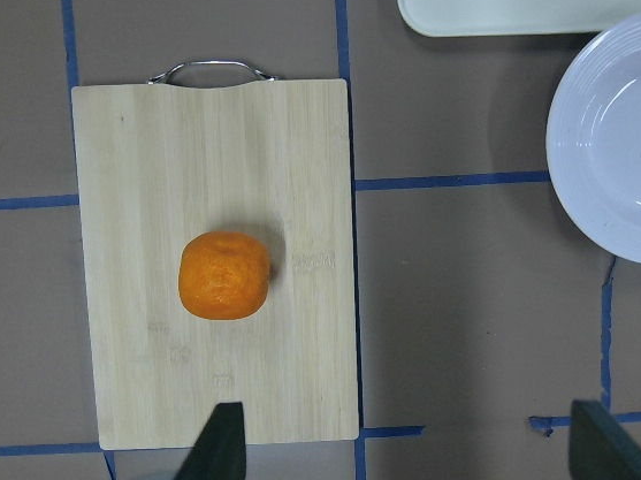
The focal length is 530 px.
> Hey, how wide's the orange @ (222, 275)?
Approx. 7.4cm.
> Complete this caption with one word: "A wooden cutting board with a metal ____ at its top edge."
handle
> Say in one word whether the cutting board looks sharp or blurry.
sharp
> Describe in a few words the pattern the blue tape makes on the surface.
a grid of straight lines
